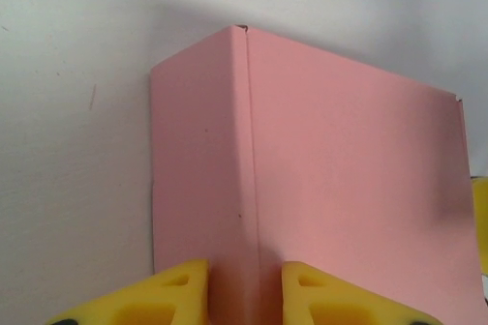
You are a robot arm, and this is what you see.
**Question:** Would the paper box seen at [353, 162] remain out ahead of the end effector after it moves 2.8 inches forward? (yes/no)
**Answer:** No.

**Question:** Does the ray from the fingers go within 0.9 inches of the paper box seen at [353, 162]? (yes/no)
**Answer:** No.

